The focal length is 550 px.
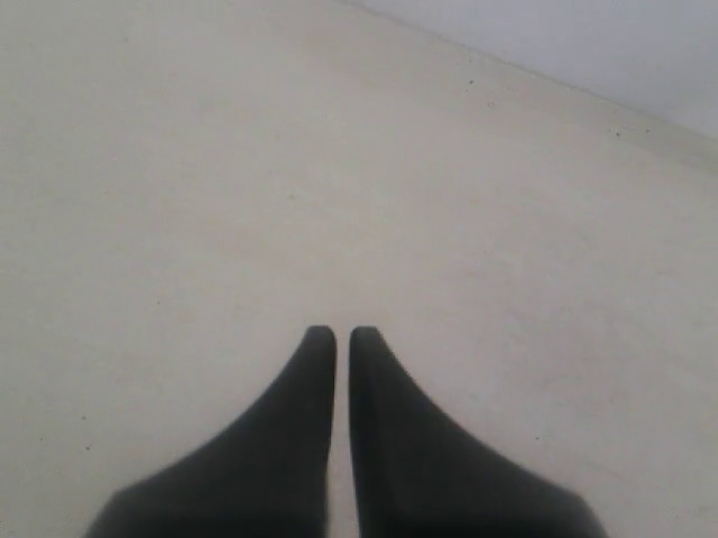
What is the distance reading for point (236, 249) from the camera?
0.356 meters

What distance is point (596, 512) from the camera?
0.313 metres

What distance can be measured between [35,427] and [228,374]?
9.2 centimetres

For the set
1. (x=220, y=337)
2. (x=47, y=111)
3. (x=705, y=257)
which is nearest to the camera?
(x=220, y=337)

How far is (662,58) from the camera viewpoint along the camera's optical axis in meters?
0.506

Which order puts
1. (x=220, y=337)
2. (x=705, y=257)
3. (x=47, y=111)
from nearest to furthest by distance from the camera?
(x=220, y=337), (x=47, y=111), (x=705, y=257)

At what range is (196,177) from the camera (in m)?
0.384

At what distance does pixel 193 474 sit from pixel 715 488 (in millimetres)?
392

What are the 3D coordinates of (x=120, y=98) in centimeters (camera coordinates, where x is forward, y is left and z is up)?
(40.9, 17.3, 10.7)

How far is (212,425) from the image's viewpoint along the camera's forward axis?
28.6 cm

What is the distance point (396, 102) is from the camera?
500mm

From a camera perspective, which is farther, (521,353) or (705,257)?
(705,257)

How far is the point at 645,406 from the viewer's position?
36.8 centimetres

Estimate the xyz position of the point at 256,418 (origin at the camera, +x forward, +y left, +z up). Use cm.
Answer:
(7.9, 1.4, -2.5)

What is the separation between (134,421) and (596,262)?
351mm

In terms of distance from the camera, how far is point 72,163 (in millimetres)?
363

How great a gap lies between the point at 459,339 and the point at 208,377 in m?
0.160

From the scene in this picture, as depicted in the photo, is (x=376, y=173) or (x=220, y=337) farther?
(x=376, y=173)

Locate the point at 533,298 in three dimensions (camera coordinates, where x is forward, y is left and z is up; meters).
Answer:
(0.400, -0.128, -0.039)

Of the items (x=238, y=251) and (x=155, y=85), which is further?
(x=155, y=85)

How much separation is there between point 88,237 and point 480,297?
257mm

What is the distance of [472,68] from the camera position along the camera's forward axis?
0.566m

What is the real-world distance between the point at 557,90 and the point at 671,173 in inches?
5.45
